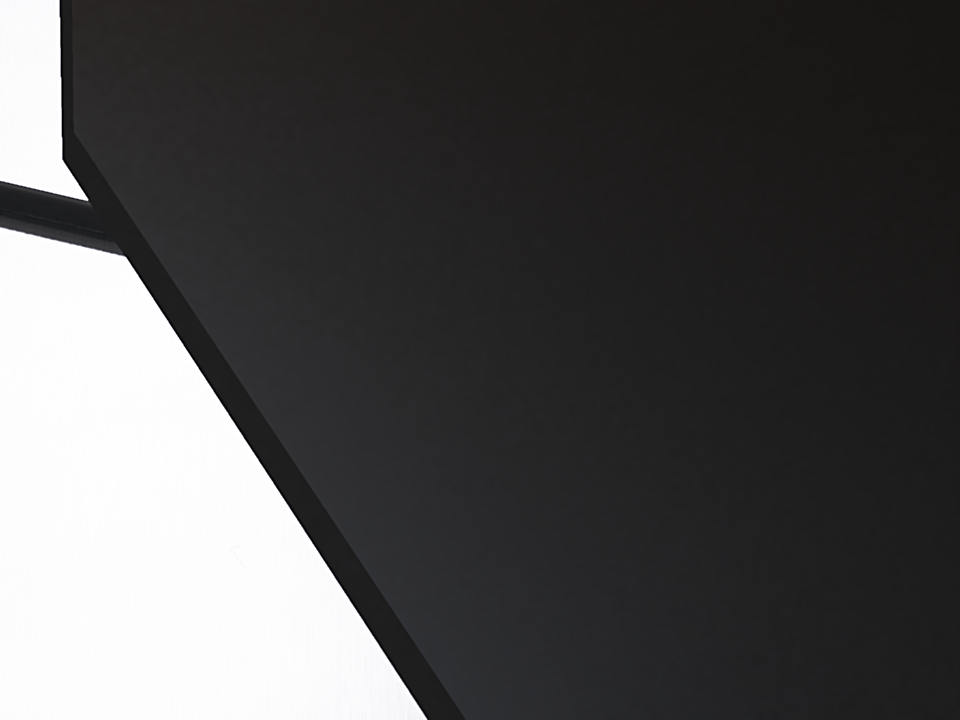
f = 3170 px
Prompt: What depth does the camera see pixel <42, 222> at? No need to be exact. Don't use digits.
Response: Seventy-one centimetres

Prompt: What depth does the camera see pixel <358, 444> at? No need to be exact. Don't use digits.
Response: Forty-seven centimetres

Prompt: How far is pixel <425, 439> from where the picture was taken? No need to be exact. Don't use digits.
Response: Forty-four centimetres

